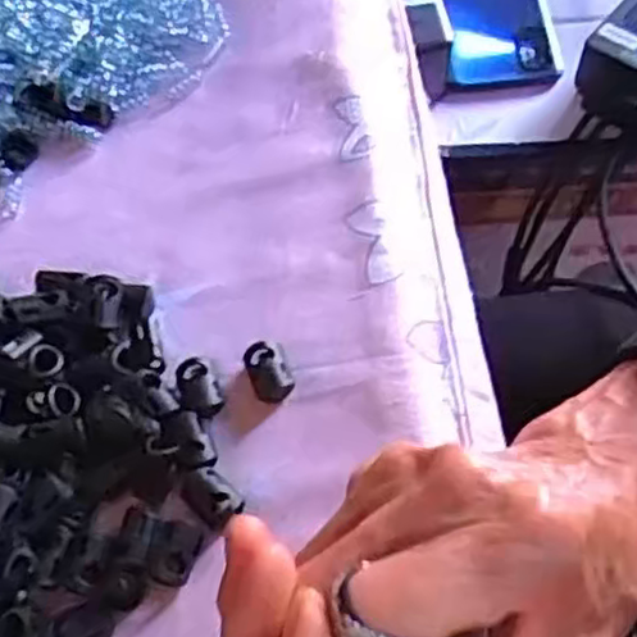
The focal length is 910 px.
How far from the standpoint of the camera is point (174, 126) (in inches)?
14.84

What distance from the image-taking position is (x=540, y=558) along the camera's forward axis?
207mm

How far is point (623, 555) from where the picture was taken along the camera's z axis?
241 mm

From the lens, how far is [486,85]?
577 mm

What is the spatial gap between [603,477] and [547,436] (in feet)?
0.094

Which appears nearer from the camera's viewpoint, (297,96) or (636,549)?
(636,549)

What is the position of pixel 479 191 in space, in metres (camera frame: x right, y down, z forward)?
(0.105, -0.082, 0.591)

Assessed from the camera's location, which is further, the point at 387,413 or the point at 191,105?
the point at 191,105

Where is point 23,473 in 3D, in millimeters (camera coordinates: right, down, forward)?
(-95, 50, 294)

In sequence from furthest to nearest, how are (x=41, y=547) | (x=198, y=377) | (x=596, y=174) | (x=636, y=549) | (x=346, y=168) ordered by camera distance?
(x=596, y=174) > (x=346, y=168) > (x=198, y=377) > (x=41, y=547) > (x=636, y=549)

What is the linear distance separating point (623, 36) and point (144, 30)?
291 mm

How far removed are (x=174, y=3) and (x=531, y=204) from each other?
0.946 feet

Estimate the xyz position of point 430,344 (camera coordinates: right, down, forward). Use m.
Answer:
(0.041, 0.009, 0.332)

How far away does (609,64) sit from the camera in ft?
1.754

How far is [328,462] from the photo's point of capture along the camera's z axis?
1.006 ft

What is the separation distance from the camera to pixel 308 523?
0.972 ft

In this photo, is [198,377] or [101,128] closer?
[198,377]

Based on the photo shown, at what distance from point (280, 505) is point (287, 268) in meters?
0.092

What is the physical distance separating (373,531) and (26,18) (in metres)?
0.272

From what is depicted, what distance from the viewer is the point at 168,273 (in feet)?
1.135

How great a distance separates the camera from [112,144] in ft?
1.232

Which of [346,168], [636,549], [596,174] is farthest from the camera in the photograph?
[596,174]

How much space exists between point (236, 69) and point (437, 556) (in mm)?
251
